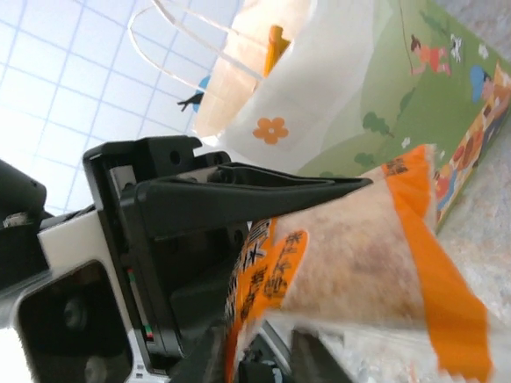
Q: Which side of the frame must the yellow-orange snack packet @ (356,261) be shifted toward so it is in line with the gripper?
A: Left
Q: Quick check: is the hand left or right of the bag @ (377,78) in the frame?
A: Left
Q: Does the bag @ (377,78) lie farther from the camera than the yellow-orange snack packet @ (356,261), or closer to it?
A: Farther
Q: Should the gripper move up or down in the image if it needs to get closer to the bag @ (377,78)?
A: Up
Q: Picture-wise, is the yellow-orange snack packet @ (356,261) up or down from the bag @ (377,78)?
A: Down
